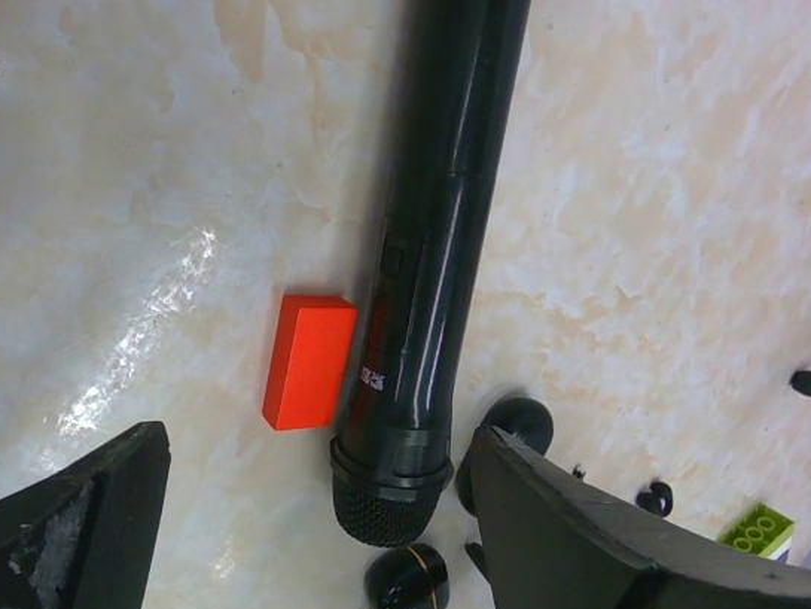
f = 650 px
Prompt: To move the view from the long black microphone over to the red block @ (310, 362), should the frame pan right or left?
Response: left

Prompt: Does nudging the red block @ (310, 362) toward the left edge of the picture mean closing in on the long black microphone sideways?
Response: no

